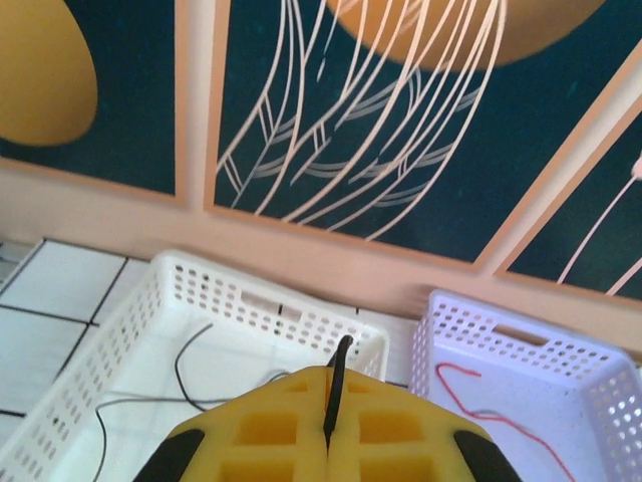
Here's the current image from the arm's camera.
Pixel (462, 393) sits 0.47 m from the camera.
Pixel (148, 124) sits 0.37 m from the camera.
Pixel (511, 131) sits 0.35 m from the camera.
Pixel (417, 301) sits 0.52 m from the camera.
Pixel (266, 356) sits 0.44 m from the camera.
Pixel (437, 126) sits 0.36 m from the camera.
